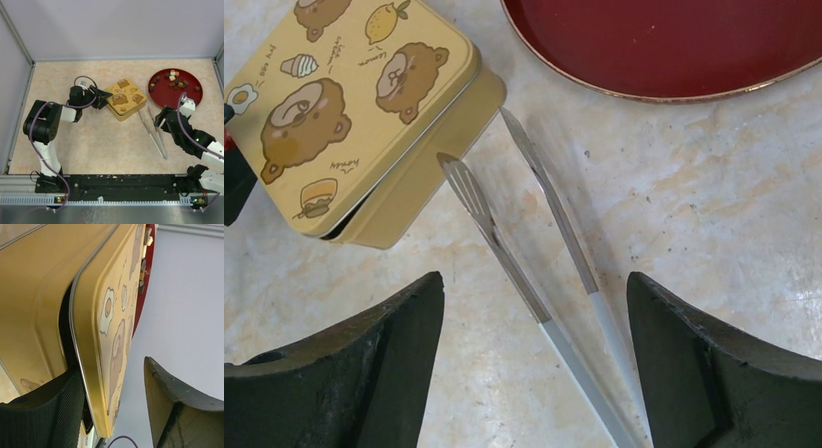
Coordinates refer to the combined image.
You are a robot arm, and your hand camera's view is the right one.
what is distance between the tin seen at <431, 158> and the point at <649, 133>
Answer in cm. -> 16.1 cm
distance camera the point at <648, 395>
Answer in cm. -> 11.8 cm
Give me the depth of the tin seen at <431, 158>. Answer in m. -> 0.309 m
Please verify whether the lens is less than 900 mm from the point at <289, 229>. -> Yes
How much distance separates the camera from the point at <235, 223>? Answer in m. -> 0.442 m
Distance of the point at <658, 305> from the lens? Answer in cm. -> 11.0 cm
